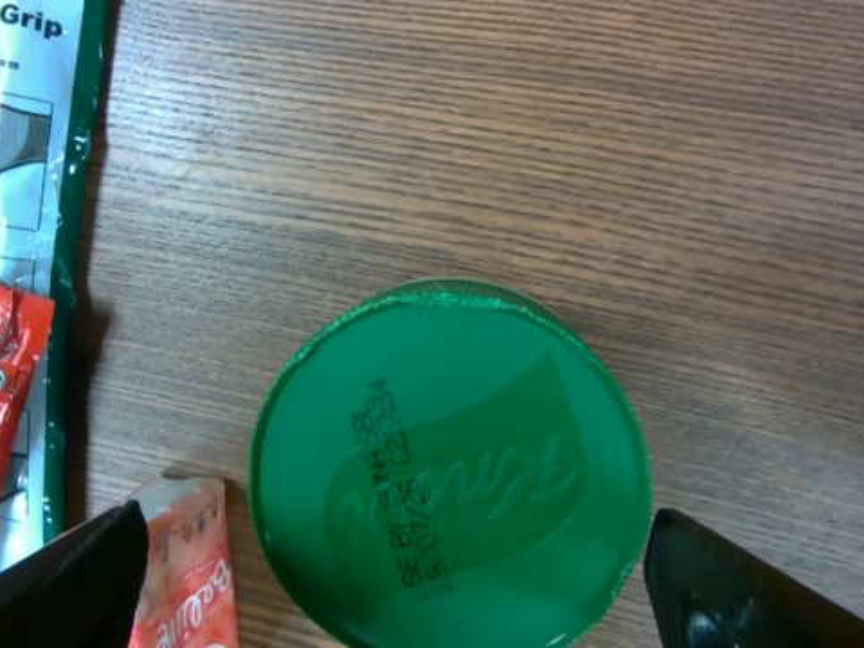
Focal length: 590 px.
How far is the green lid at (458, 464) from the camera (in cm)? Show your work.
Real span ~ 6.0 cm
Edge pixels: (252, 464), (647, 464)
Span in the image = 647 - 252 = 395 px
Distance = focal length * real span / span in the image = 590 * 6.0 / 395 = 9.0 cm
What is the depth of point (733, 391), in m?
0.17
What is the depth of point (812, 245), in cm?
15.9
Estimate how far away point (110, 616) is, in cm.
8.4
